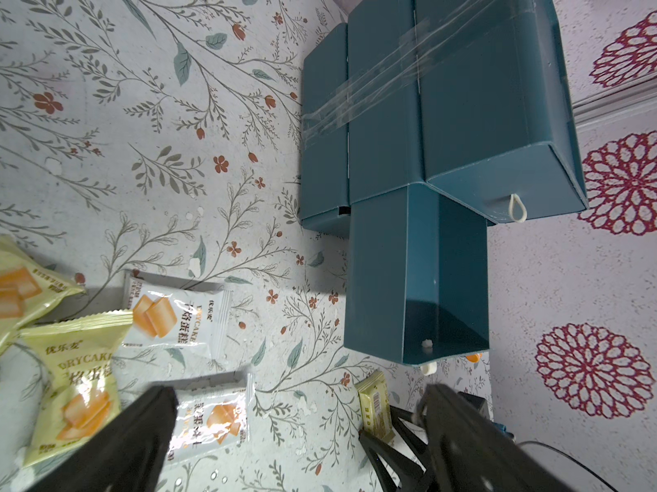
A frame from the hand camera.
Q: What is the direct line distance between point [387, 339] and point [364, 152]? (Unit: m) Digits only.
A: 0.154
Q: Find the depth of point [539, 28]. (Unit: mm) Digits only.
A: 189
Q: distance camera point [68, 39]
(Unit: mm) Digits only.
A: 185
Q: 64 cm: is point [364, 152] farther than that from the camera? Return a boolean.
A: False
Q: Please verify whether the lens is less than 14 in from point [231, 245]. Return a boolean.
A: True
